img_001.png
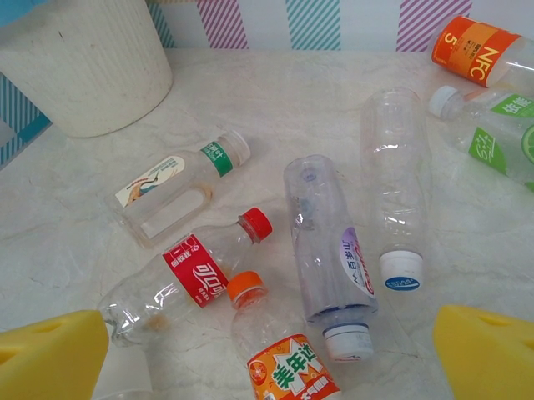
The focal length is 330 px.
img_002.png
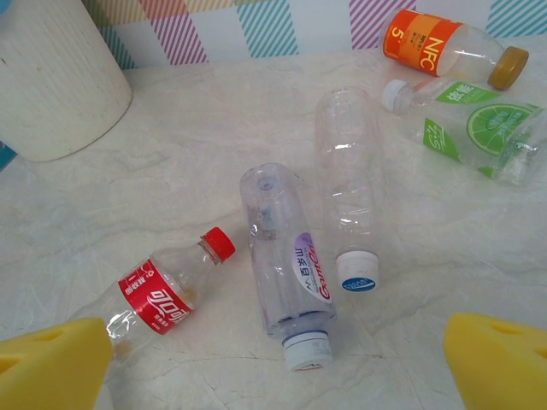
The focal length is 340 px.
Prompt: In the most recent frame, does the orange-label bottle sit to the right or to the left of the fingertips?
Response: right

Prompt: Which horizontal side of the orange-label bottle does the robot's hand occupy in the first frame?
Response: left

